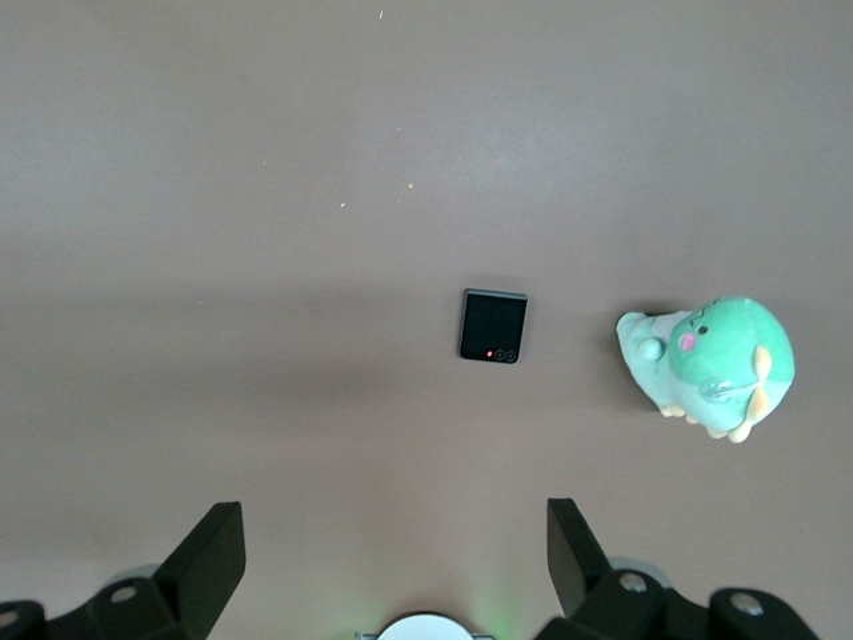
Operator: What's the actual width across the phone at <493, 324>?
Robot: 7.2 cm
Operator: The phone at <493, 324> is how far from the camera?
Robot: About 60.7 cm.
